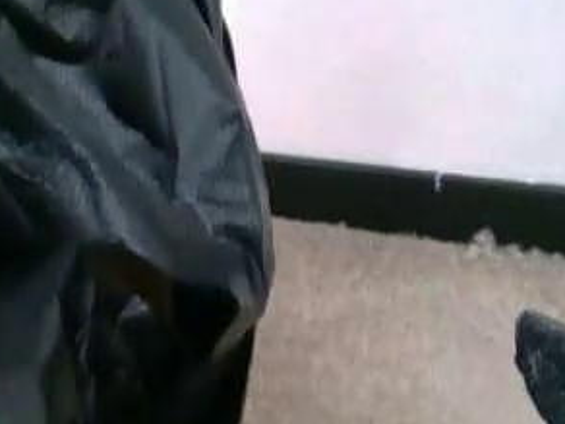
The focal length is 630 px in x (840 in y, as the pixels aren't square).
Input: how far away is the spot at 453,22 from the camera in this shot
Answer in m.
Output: 0.570m
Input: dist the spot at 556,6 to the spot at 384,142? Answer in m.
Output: 0.156m
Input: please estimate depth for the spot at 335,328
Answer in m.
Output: 0.557m
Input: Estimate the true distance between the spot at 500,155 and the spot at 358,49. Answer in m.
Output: 0.145m
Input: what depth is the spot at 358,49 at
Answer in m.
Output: 0.594m
